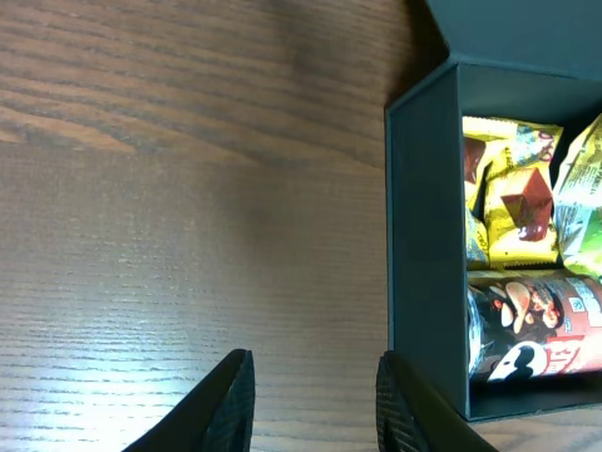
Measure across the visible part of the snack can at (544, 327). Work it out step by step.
Actual size: about 5.4 cm
Endpoints: (543, 278), (546, 375)
Size in the image = sqrt((546 - 543)^2 + (375 - 278)^2) = 97 px
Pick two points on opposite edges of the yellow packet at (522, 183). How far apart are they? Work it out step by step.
Actual size: about 9.4 cm
Endpoints: (520, 263), (524, 123)
Size in the image = sqrt((524 - 520)^2 + (263 - 123)^2) = 140 px
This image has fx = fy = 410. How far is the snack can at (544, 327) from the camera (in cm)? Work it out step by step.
Distance from the camera = focal length * actual size / size in the image = 410 * 5.4 / 97 = 22.8 cm
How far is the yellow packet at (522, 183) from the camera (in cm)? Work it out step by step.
Distance from the camera = focal length * actual size / size in the image = 410 * 9.4 / 140 = 27.5 cm
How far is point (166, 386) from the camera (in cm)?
23.7
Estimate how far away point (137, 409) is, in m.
0.233
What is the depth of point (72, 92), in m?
0.234
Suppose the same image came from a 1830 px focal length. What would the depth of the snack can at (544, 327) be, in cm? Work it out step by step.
Distance from the camera = focal length * actual size / size in the image = 1830 * 5.4 / 97 = 101.9 cm
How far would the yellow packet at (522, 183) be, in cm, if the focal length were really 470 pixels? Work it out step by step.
Distance from the camera = focal length * actual size / size in the image = 470 * 9.4 / 140 = 31.6 cm
